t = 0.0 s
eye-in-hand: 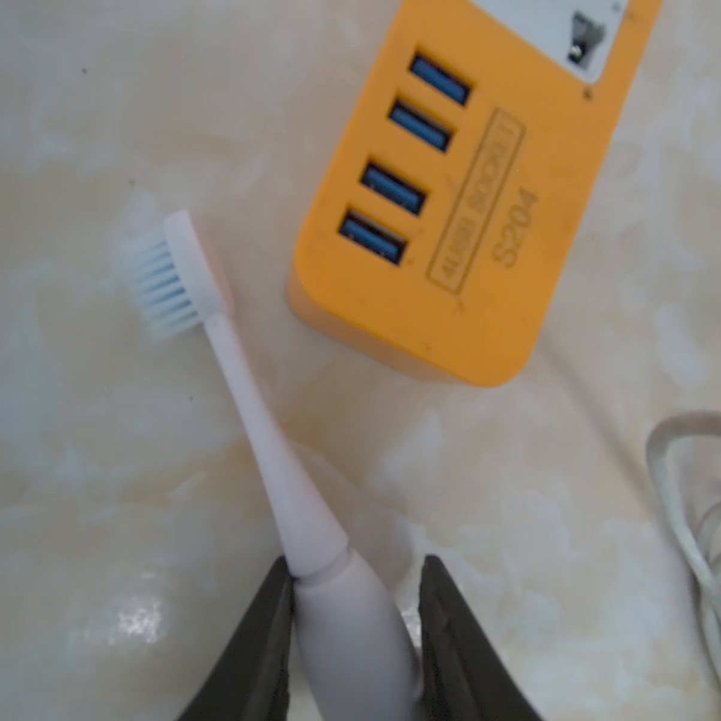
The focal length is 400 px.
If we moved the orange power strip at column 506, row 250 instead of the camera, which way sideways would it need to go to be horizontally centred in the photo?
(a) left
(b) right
(a) left

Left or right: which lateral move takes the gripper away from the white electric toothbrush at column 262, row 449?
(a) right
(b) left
(a) right

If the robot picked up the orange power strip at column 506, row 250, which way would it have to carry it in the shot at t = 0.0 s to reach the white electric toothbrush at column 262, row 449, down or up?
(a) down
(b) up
(a) down

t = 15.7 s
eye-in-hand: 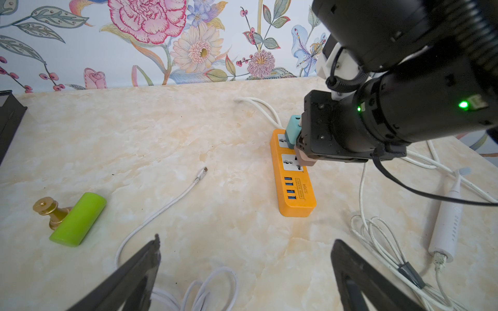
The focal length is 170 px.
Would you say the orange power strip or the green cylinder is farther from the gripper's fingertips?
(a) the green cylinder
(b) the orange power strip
(a) the green cylinder

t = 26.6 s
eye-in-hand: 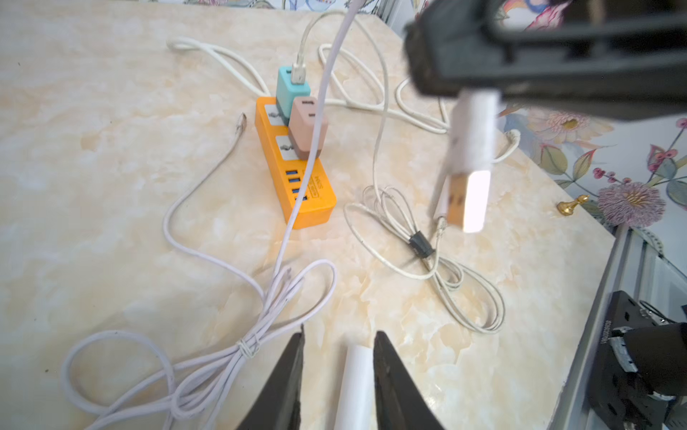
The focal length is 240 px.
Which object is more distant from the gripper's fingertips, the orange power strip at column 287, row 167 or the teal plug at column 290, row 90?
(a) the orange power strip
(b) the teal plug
(b) the teal plug

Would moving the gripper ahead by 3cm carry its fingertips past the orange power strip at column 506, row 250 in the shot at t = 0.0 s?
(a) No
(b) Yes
(b) Yes

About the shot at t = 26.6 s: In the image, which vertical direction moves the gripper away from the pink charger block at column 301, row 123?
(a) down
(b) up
(a) down

